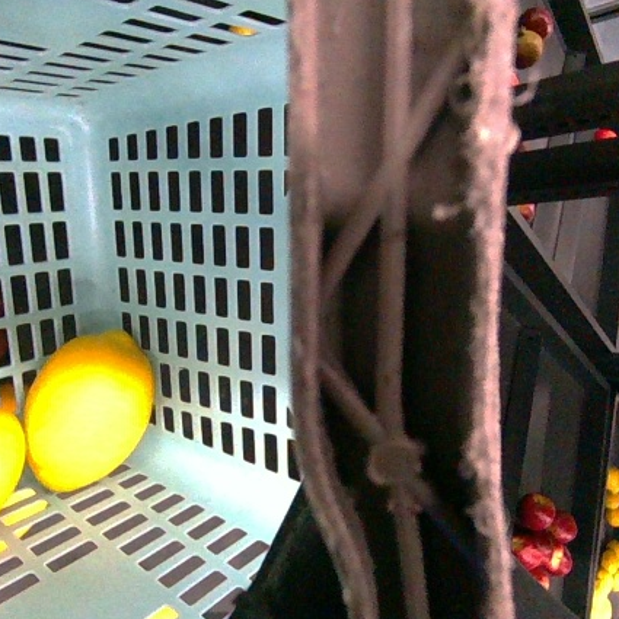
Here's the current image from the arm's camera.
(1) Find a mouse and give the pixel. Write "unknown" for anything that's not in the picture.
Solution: unknown
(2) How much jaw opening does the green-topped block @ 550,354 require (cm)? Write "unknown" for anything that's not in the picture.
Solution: unknown
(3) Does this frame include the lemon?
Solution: yep
